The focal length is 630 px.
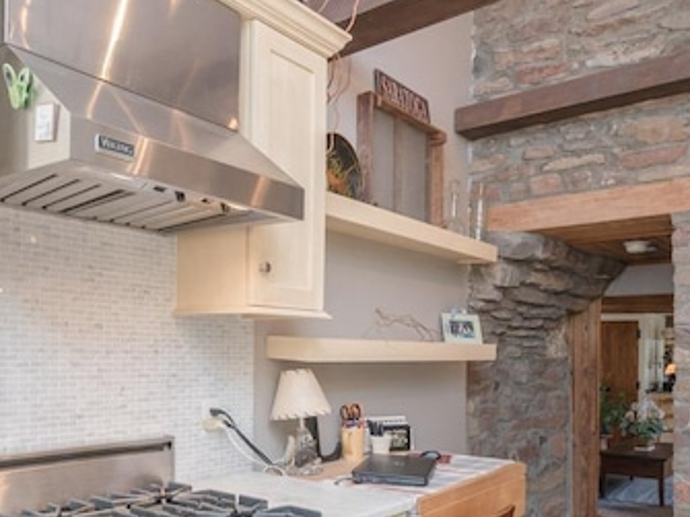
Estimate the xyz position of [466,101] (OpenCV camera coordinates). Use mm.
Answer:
(684, -867, 3667)

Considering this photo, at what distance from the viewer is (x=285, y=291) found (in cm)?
187

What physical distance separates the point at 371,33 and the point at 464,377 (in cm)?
192

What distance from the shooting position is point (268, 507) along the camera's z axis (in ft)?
5.36

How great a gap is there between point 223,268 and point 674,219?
219 centimetres

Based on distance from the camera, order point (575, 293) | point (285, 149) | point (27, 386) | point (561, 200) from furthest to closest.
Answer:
point (575, 293) → point (561, 200) → point (285, 149) → point (27, 386)

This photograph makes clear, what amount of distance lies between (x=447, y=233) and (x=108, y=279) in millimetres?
1618

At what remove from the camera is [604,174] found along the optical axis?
3217 millimetres

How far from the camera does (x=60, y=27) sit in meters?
1.41

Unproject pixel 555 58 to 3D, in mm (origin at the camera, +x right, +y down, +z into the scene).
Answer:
(1094, -1026, 3413)

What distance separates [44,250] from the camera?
1656mm

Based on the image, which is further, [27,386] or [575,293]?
[575,293]

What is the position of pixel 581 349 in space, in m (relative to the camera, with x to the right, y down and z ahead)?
(1.64, 0.64, 4.36)

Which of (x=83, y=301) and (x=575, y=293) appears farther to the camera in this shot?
(x=575, y=293)

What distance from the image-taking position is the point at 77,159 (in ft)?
3.78

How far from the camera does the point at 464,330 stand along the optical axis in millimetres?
3339

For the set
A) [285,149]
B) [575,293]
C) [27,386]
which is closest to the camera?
[27,386]

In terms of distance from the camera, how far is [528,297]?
12.3 ft

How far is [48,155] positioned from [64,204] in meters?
0.44

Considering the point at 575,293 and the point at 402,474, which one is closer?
the point at 402,474

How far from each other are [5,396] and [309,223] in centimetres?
96

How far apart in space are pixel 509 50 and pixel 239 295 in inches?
98.6

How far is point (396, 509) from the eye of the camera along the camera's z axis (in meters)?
1.72
